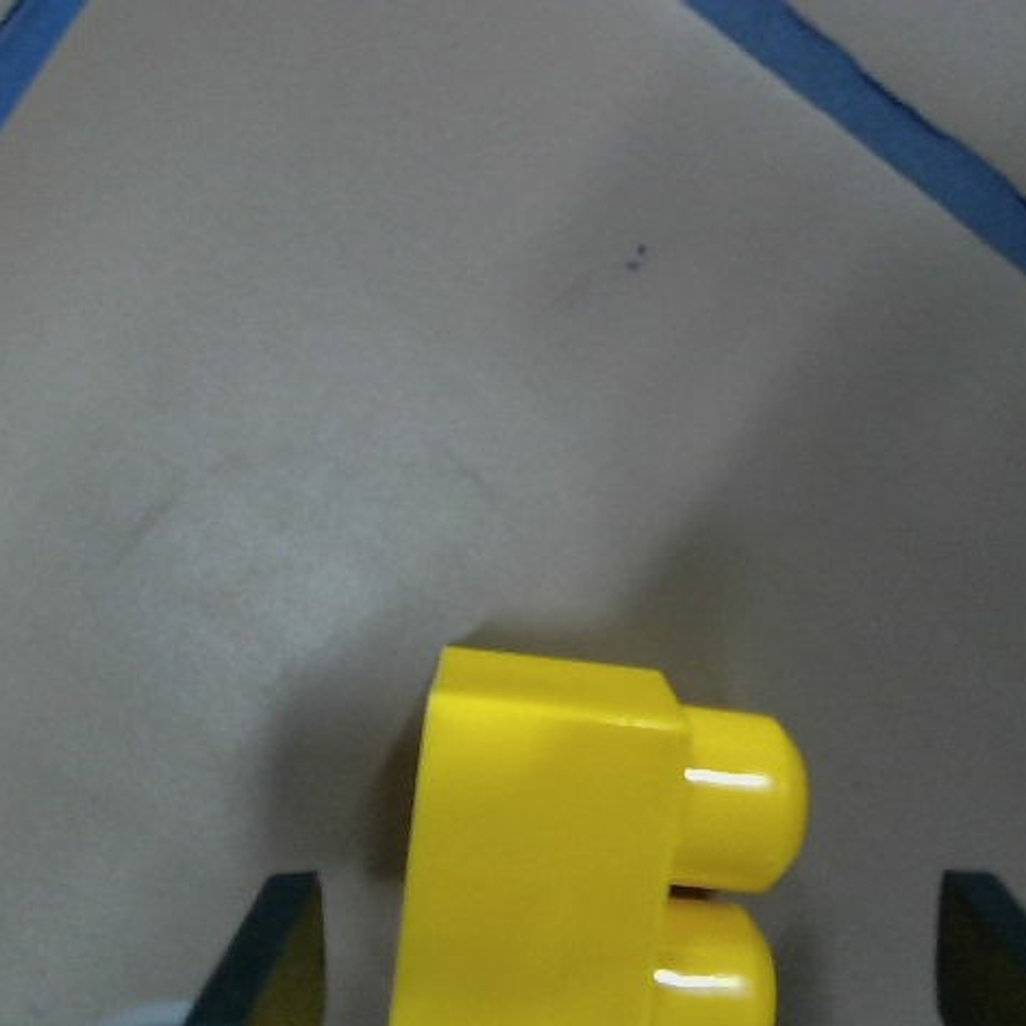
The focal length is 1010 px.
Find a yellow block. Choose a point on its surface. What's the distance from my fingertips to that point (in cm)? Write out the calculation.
Where the fingertips would meet: at (638, 887), depth ≈ 16.0 cm
Yellow block: at (577, 794), depth ≈ 14.1 cm
Forward = object depth − fingertip depth = 14.1 − 16.0 = -1.9 cm
Right of the fingertips ≈ -1.0 cm
Down from the fingertips ≈ -2.0 cm
Total distance = √(forward² + right² + down²) = √((-1.9)² + (-1.0)² + (-2.0)²) = 2.9 cm
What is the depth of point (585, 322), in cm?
16.5
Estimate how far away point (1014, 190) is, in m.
0.165
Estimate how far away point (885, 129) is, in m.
0.164
